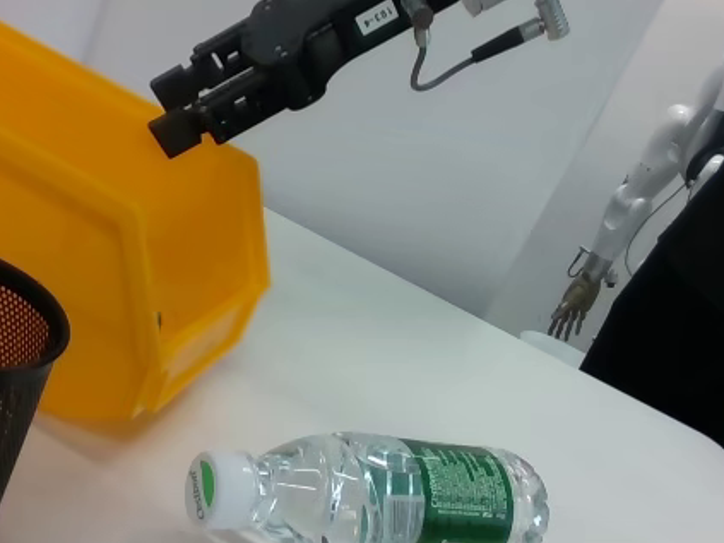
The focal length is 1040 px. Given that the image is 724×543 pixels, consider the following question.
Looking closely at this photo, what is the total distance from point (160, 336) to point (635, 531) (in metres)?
0.337

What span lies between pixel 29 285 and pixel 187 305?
0.657 feet

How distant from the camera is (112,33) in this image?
0.845 metres

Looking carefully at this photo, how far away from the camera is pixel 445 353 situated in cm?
73.9

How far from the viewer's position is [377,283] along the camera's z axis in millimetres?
805

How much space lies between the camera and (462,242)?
0.873m

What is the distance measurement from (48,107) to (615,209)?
1.908 meters

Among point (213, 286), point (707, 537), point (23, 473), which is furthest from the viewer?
point (707, 537)

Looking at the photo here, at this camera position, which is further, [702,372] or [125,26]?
[702,372]

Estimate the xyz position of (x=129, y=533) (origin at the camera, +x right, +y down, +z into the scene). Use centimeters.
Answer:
(-9.6, 10.8, 42.2)

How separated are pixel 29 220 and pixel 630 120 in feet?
7.408

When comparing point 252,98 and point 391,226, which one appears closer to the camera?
point 252,98

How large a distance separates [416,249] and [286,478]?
18.26 inches

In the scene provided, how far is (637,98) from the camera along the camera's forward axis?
2.516 m

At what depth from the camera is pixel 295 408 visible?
57.5 cm

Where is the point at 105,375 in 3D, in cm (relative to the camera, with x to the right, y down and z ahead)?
(-11.2, 4.5, 44.7)

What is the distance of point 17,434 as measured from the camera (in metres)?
0.333

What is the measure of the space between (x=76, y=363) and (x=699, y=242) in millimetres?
744

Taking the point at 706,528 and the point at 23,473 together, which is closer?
the point at 23,473

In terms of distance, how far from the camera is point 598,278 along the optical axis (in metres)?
2.387

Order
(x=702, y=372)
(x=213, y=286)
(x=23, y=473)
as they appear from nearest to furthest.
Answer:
(x=23, y=473) → (x=213, y=286) → (x=702, y=372)

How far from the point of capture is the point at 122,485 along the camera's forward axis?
449 mm

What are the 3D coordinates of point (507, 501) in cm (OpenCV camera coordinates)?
(6.6, 10.5, 47.8)
